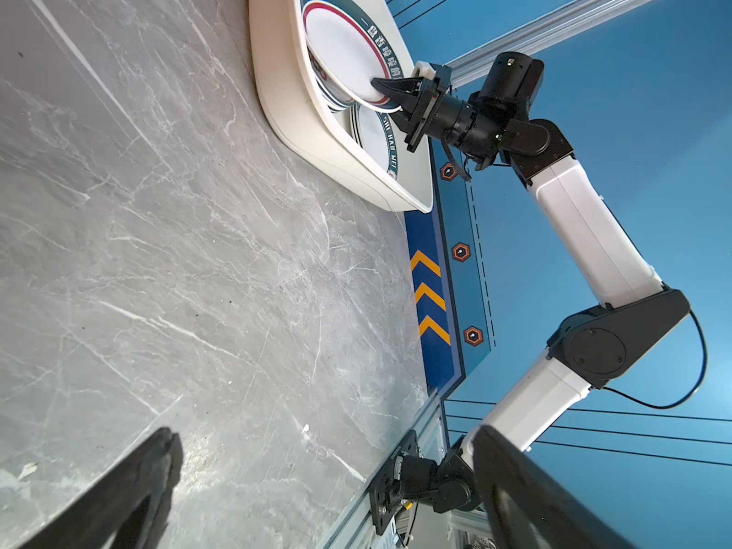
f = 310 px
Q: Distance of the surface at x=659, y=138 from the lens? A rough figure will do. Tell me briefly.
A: About 67cm from the camera.
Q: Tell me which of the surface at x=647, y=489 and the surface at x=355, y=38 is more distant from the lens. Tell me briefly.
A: That would be the surface at x=647, y=489.
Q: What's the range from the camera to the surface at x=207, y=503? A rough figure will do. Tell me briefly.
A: Its depth is about 24cm.
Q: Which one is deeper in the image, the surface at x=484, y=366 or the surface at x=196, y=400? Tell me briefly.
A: Probably the surface at x=484, y=366.
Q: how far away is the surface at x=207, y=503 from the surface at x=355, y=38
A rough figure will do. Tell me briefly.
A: That's roughly 59cm.
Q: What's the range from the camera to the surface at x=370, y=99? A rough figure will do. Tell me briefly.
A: About 44cm from the camera.
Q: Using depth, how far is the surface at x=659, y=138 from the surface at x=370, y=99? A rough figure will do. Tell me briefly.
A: Somewhere around 60cm.
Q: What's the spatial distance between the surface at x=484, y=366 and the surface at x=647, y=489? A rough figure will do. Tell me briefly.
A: That's roughly 33cm.
